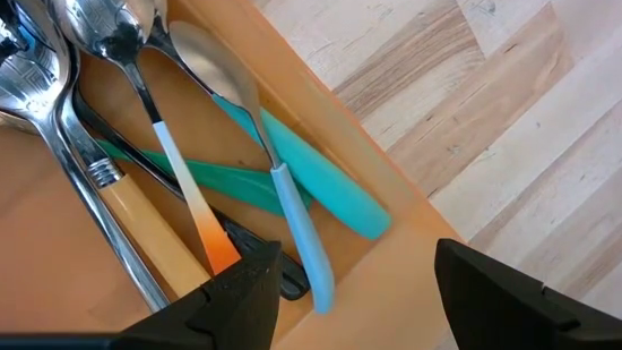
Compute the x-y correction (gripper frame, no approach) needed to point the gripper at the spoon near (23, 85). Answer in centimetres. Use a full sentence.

In the tool frame, pointing the fingers straight at the spoon near (23, 85) calls for a shift of 11.2 cm left and 4.7 cm up.

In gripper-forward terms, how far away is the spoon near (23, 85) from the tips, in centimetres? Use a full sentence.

The fingertips would draw level with the spoon near (23, 85) after a forward move of 2.9 cm.

